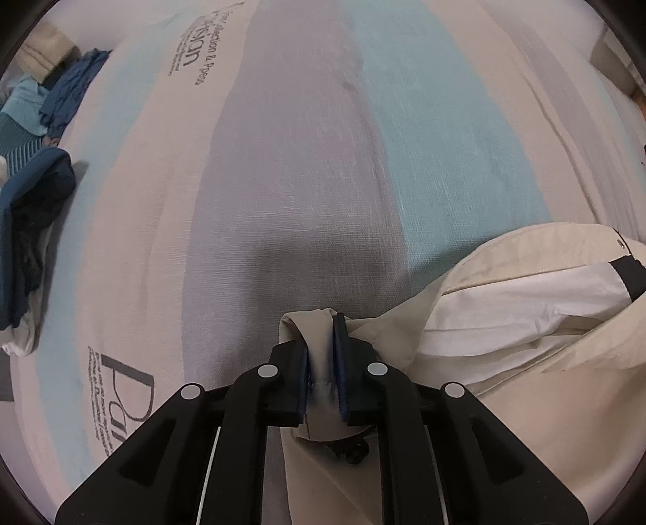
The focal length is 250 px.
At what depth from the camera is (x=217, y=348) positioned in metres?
0.130

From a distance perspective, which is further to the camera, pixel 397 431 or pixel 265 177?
pixel 265 177

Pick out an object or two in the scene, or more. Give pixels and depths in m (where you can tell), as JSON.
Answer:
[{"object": "large beige jacket", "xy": [525, 364]}, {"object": "bedsheet", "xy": [323, 141], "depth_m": 0.161}]

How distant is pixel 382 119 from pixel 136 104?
1.082 feet

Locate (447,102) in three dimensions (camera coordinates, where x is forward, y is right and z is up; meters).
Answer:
(0.165, 0.116, 0.148)

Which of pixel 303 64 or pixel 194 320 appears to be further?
pixel 303 64

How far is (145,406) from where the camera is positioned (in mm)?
120

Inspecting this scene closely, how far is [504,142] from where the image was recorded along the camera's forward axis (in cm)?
15.1

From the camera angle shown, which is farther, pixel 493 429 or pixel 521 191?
pixel 521 191

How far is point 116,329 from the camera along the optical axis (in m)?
0.137

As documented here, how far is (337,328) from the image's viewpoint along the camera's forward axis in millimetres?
99

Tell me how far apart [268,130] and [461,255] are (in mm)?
164

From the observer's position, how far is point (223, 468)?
0.126 feet

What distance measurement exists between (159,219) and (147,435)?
0.527 feet

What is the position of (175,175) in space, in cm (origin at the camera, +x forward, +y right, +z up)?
(16.9, -11.7, 7.5)

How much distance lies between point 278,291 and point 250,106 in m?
0.167

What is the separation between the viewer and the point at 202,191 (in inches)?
6.30

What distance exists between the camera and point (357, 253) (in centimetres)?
13.7
